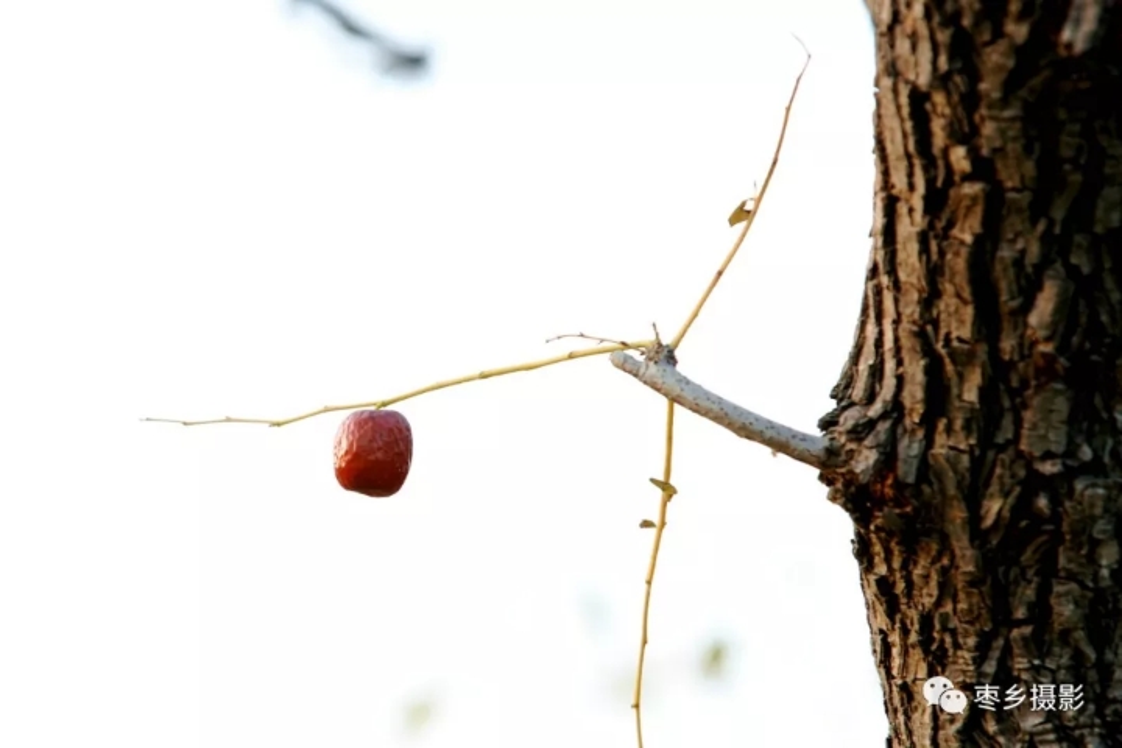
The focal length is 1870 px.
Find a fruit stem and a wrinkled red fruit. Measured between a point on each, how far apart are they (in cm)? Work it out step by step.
Fruit stem: pixel (421, 391), depth ≈ 62.9 cm
Wrinkled red fruit: pixel (373, 452), depth ≈ 65.5 cm
Gap in the image plane ≈ 2.9 cm
Depth gap = 65.5 − 62.9 = 2.6 cm
Distance = √(gap in the image plane² + depth gap²) = √(2.9² + 2.6²) = 3.9 cm
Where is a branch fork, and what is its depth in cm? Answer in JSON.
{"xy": [722, 407], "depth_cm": 58.0}
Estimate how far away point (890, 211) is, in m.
0.541
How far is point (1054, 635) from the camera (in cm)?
55.8
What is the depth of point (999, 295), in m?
0.531
